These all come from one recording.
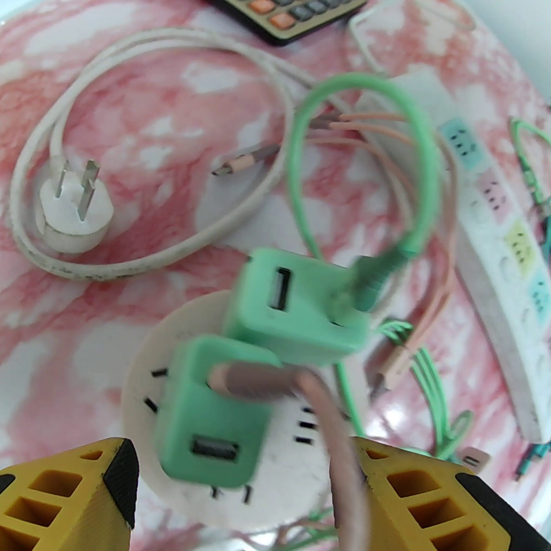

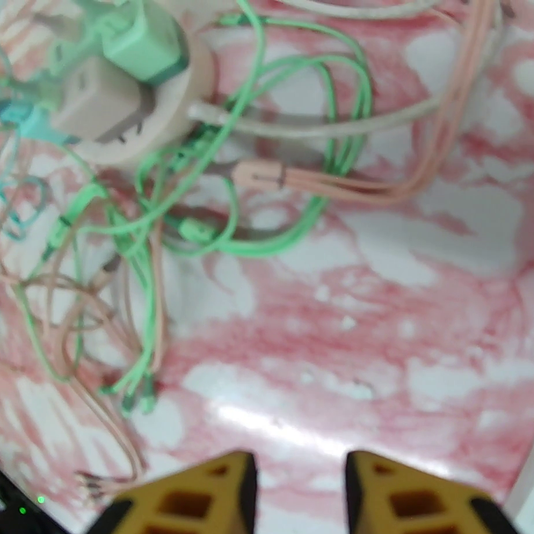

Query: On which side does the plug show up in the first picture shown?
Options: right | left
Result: left
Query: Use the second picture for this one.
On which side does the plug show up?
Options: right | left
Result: left
